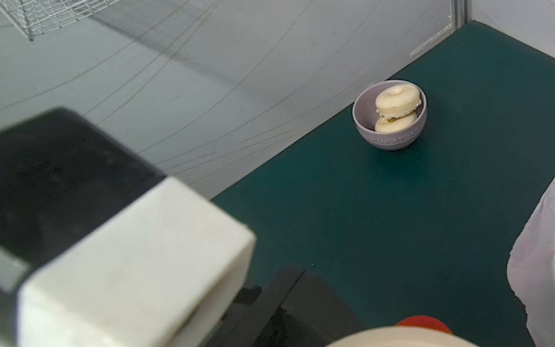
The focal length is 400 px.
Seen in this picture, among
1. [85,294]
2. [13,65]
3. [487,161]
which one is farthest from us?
[13,65]

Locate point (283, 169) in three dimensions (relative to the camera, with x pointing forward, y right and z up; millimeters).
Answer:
(691, 18, 6)

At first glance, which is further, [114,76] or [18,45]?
[114,76]

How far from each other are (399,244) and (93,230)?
19.17 inches

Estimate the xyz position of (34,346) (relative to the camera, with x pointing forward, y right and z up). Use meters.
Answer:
(0.075, -0.036, -0.025)

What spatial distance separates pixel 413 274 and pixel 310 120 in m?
0.392

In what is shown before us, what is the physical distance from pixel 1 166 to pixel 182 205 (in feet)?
0.087

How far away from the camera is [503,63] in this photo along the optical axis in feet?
2.190

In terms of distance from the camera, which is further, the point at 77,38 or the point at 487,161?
the point at 77,38

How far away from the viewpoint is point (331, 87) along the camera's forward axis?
772 mm

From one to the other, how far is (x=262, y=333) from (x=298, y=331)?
0.012 meters

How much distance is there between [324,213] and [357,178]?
77 mm

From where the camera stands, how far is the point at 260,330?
14.1cm

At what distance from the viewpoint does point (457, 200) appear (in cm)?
52.5

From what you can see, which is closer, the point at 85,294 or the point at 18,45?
the point at 85,294

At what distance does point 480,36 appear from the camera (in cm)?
74.1

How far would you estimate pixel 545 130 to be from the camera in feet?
1.768

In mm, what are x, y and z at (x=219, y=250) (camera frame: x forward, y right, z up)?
(78, -9, -13)

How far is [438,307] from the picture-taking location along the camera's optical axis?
0.440 meters

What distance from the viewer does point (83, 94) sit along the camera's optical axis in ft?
2.062

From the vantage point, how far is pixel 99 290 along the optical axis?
71 millimetres

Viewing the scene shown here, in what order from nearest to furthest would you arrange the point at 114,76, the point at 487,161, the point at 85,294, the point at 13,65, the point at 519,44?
1. the point at 85,294
2. the point at 487,161
3. the point at 13,65
4. the point at 114,76
5. the point at 519,44

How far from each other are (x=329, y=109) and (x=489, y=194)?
14.67 inches
